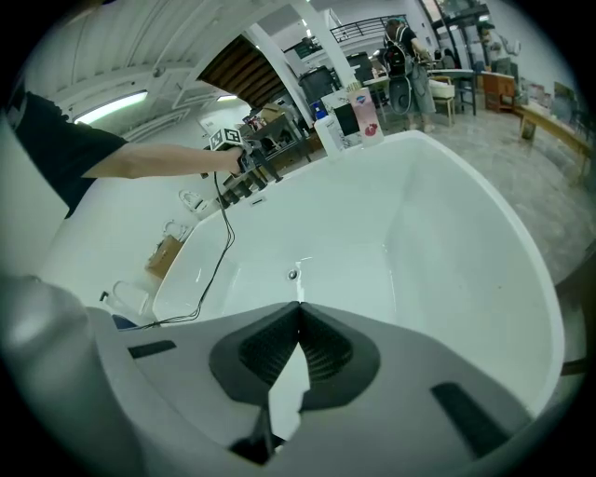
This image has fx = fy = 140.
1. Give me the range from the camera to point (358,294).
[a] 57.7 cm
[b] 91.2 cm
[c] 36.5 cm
a
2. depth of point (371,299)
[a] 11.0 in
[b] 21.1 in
b
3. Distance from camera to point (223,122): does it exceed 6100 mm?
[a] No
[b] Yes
a
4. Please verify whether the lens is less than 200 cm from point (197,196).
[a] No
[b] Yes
a
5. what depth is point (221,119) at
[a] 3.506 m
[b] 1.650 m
a
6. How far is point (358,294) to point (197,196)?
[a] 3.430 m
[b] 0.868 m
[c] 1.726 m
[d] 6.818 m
a
